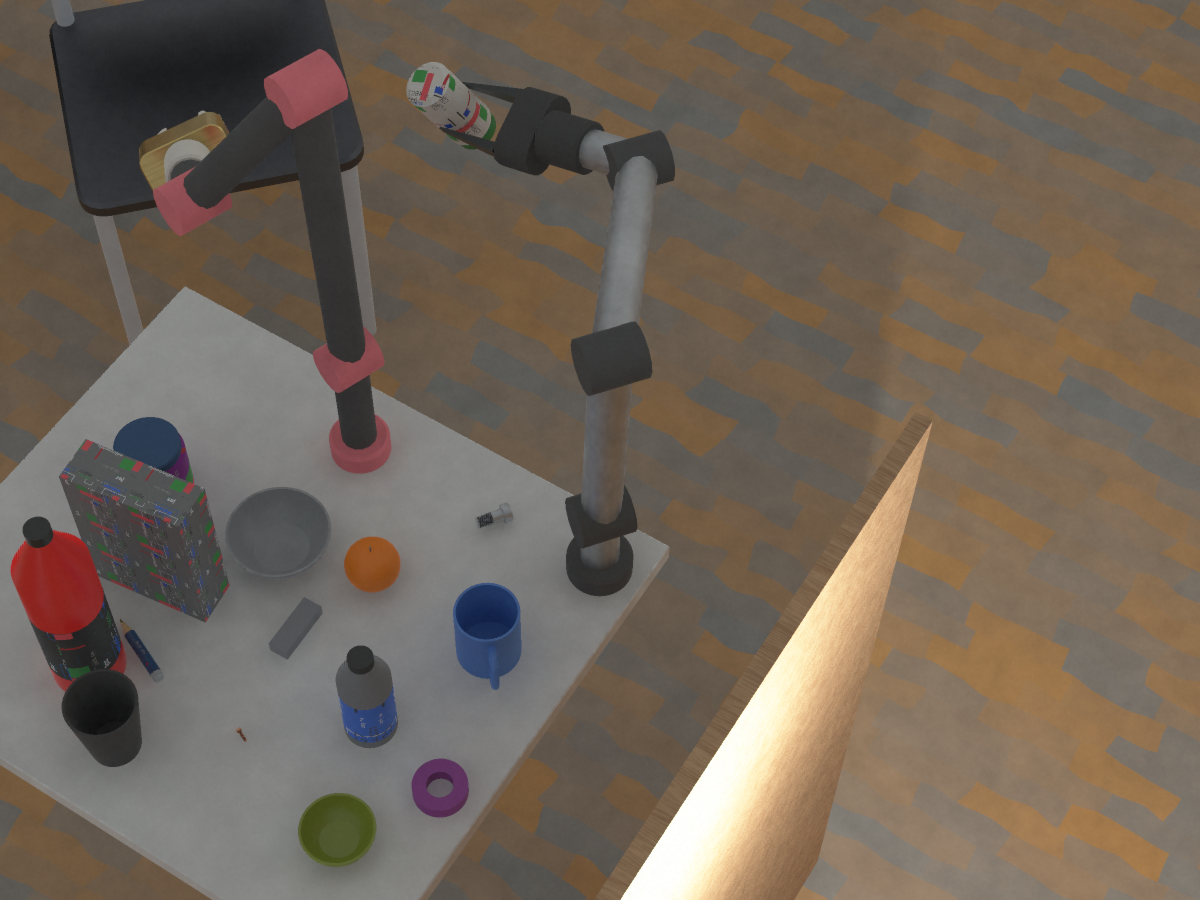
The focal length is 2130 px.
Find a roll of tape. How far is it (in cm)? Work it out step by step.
Location: (445, 802)
Edge pixels: (440, 759), (440, 817)
Apparent size = 817 - 759 = 58 px
Actual size ≈ 6.9 cm
Depth = focal length · actual size / apparent size = 2130 · 6.9 / 58 = 253.4 cm
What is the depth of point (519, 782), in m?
3.187
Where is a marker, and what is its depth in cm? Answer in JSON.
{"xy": [142, 653], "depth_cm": 253.5}
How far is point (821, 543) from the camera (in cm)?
342.6
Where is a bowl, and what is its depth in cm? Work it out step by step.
Location: (278, 532)
Edge pixels: (243, 568), (313, 497)
Apparent size = √((313 - 243)² + (568 - 497)²) = 100 px
Actual size ≈ 12.3 cm
Depth = focal length · actual size / apparent size = 2130 · 12.3 / 100 = 262.0 cm
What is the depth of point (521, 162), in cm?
255.9
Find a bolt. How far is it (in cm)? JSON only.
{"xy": [495, 516], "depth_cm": 264.2}
